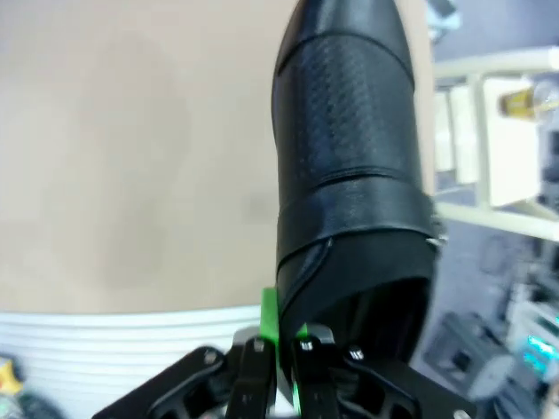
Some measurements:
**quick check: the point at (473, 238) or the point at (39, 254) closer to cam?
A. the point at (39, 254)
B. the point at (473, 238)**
A

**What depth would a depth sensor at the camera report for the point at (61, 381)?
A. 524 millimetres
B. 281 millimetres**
A

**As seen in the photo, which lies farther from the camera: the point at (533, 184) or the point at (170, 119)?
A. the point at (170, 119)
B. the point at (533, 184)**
B

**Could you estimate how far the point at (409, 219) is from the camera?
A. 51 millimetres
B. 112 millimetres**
B

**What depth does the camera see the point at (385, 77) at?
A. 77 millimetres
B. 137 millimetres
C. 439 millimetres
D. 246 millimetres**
B

